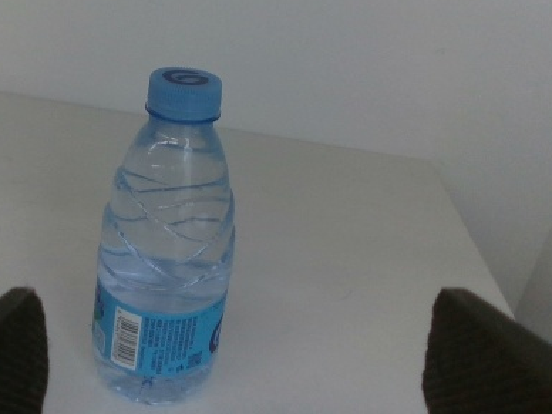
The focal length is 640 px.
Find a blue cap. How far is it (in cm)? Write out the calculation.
Position in the image: (184, 88)
Endpoints: (148, 91), (221, 98)
Size in the image = sqrt((221 - 148)^2 + (98 - 91)^2) = 73 px
True size: about 3.2 cm
Depth = focal length * true size / size in the image = 640 * 3.2 / 73 = 28.1 cm
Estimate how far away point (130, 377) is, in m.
0.301
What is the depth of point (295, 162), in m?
0.608
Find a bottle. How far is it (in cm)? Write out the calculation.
Position in the image: (165, 256)
Endpoints: (103, 230), (233, 242)
Size in the image = sqrt((233 - 103)^2 + (242 - 230)^2) = 131 px
True size: about 6.1 cm
Depth = focal length * true size / size in the image = 640 * 6.1 / 131 = 29.8 cm
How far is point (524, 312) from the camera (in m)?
0.708
